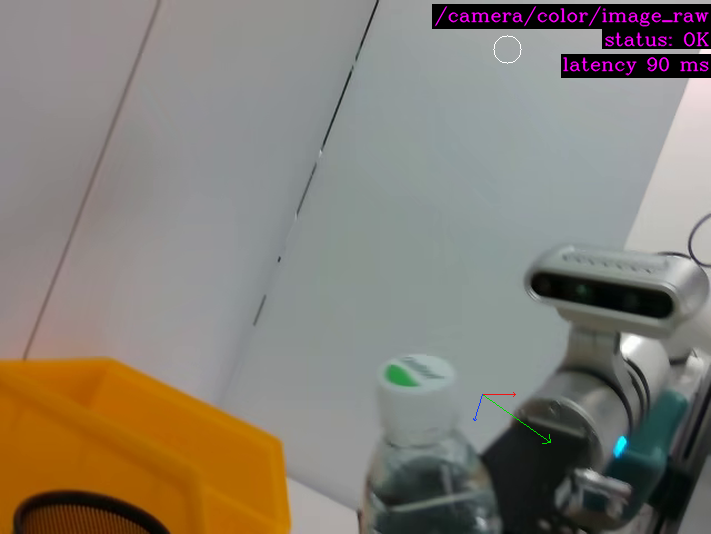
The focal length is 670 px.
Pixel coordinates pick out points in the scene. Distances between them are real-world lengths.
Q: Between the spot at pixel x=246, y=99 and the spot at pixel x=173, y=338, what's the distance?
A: Roughly 26cm in a straight line.
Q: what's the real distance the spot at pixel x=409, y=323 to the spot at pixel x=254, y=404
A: The distance is about 23cm.
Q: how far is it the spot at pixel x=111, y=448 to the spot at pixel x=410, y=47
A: Best guess: 64cm.
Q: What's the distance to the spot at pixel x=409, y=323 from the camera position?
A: It's about 86cm away.
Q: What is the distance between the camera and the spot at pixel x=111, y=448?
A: 46cm, roughly.
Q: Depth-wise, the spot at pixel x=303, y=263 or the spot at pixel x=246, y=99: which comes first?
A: Looks like the spot at pixel x=246, y=99.
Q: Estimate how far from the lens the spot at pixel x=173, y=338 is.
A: It's 73cm away.
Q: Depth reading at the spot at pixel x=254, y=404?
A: Its depth is about 90cm.
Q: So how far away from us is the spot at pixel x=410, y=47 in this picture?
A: I'd say 89cm.
